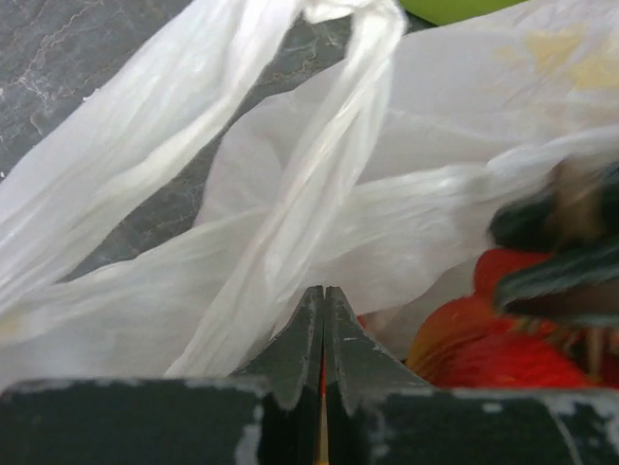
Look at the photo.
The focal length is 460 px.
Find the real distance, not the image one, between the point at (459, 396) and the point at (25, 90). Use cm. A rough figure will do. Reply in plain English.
As the crow flies, the point at (459, 396) to the point at (25, 90) is 30cm.

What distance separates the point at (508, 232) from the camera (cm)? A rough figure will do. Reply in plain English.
Along the camera's viewing axis, the point at (508, 232) is 10cm out.

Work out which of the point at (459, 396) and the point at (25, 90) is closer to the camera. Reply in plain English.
Between the point at (459, 396) and the point at (25, 90), the one that comes first in depth is the point at (459, 396).

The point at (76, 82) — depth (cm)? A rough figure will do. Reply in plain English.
The distance between the lens and the point at (76, 82) is 27cm.

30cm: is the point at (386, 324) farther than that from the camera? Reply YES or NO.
NO.

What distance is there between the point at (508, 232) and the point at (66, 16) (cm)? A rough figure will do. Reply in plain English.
Between the point at (508, 232) and the point at (66, 16), the distance is 29cm.

